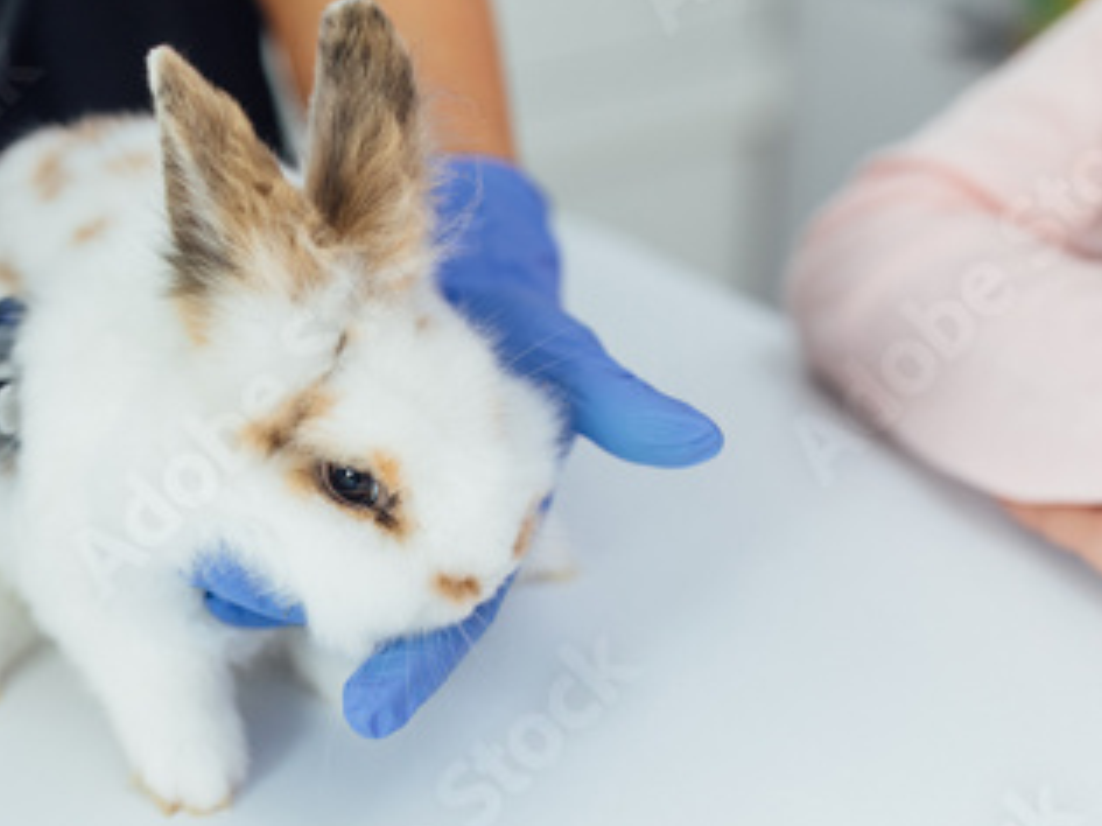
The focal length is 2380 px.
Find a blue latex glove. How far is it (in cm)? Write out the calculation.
Position in the image: (533, 348)
Endpoints: (351, 726), (547, 208)
Size in pixels = √((547 - 351)² + (726 - 208)²) = 554 px
Real size ≈ 15.5 cm
Depth = focal length × real size / size in pixels = 2380 × 15.5 / 554 = 66.6 cm
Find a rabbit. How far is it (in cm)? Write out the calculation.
Position in the image: (222, 411)
Endpoints: (103, 705), (376, 5)
Size in pixels = √((376 - 103)² + (705 - 5)²) = 751 px
Real size ≈ 19.6 cm
Depth = focal length × real size / size in pixels = 2380 × 19.6 / 751 = 62.1 cm
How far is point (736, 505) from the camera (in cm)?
74.6
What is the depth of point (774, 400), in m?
0.802
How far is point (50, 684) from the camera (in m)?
0.706
